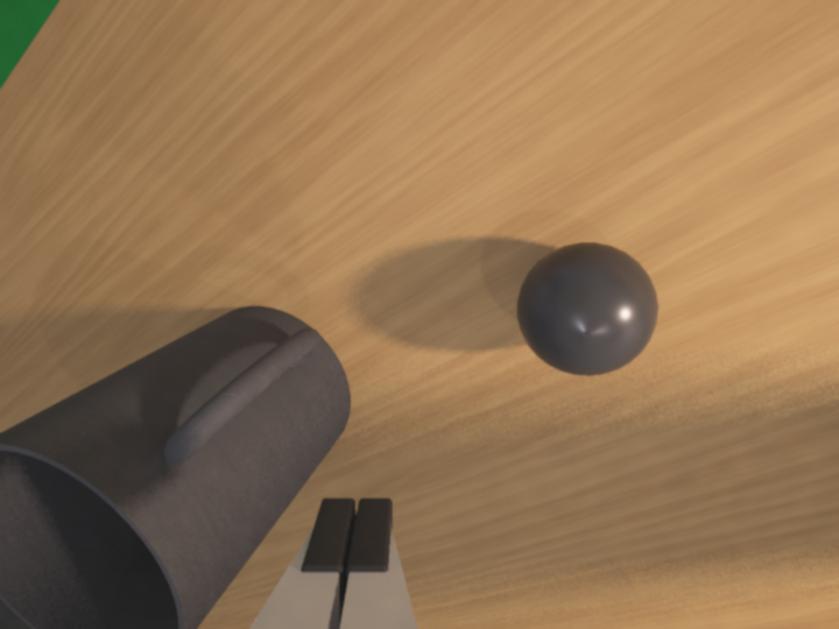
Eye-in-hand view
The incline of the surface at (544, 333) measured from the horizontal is 35°.
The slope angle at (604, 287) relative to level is 37°.
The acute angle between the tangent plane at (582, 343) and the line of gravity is 81°.
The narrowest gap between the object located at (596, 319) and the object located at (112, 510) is 0.085 m.
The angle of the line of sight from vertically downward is 26°.
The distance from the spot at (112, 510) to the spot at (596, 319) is 0.233 m.
